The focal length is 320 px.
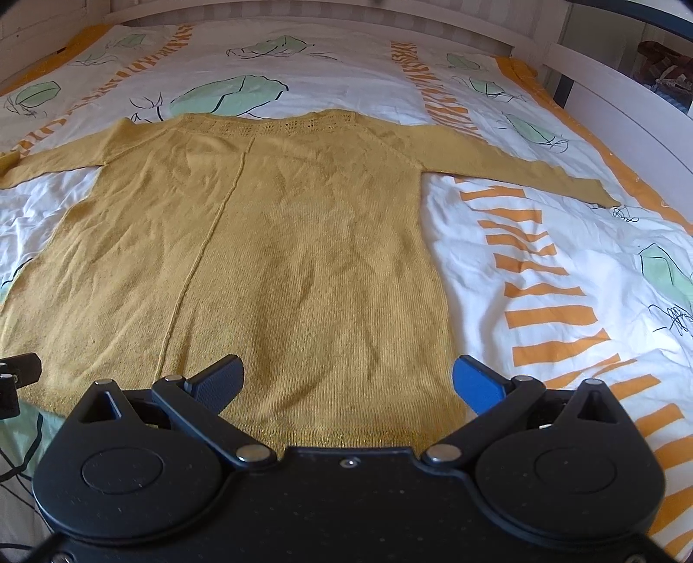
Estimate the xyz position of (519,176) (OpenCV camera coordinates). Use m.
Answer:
(0.232, -0.148, 0.384)

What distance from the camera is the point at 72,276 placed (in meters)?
0.20

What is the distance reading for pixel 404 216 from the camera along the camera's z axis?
291 millimetres

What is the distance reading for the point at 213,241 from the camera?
0.783 feet

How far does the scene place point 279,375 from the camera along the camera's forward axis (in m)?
0.18

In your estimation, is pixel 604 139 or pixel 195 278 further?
pixel 604 139

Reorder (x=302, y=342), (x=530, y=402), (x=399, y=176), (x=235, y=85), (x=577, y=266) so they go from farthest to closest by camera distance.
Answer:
(x=235, y=85) > (x=399, y=176) > (x=577, y=266) > (x=302, y=342) > (x=530, y=402)

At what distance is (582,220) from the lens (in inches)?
12.31

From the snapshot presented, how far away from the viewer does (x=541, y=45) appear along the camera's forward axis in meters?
0.84

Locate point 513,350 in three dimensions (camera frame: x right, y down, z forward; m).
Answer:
(0.123, 0.050, 0.218)

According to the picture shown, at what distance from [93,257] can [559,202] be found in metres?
0.52

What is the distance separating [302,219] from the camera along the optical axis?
0.883 ft

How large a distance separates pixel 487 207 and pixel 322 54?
72.3cm

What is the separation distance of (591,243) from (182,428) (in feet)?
1.30

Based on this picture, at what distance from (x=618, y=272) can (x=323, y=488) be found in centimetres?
32.3

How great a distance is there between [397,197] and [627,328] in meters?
0.25

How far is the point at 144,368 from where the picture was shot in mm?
163

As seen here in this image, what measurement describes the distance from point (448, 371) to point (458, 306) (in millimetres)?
57

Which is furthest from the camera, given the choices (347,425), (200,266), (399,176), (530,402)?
(399,176)

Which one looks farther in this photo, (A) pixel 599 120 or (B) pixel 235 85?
(A) pixel 599 120

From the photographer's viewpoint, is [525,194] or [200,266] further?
[525,194]

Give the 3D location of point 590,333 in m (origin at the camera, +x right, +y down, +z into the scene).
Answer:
(0.204, 0.042, 0.217)

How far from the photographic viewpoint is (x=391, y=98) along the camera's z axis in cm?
52.7
